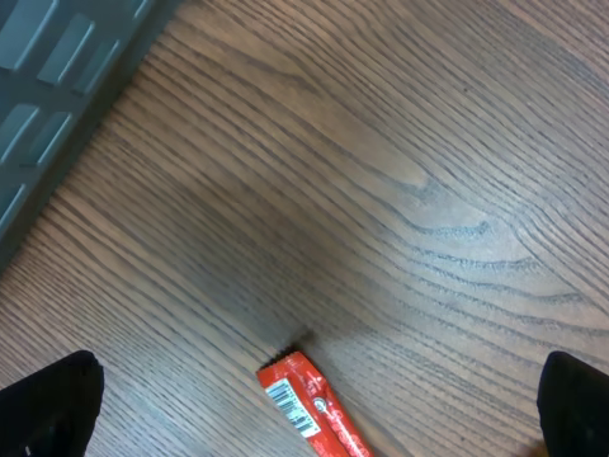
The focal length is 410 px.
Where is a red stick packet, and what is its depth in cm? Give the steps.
Location: (292, 380)
Endpoints: (297, 427), (335, 397)
Size in pixels = sqrt((335 - 297)**2 + (427 - 397)**2) = 48 px
Actual size ~ 2.6 cm
Distance = focal length * actual size / size in pixels = 410 * 2.6 / 48 = 22.2 cm
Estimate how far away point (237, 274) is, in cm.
22.5
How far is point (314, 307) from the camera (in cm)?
22.5
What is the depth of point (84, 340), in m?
0.231
